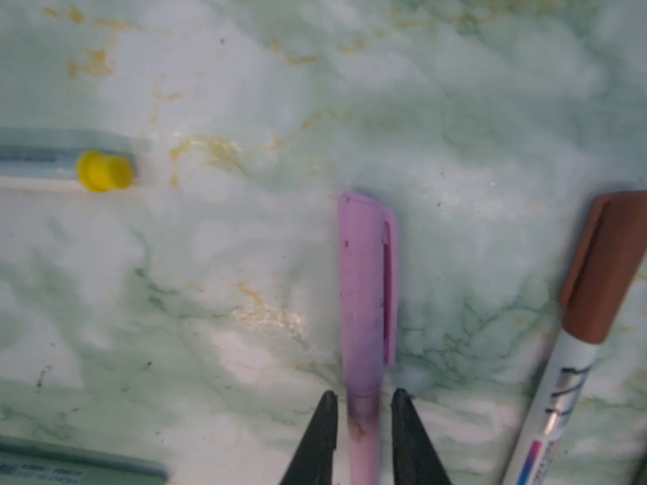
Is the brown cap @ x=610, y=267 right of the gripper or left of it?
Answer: right
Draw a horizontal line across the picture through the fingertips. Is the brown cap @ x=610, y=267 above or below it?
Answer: above
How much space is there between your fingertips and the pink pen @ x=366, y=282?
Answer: around 4 cm
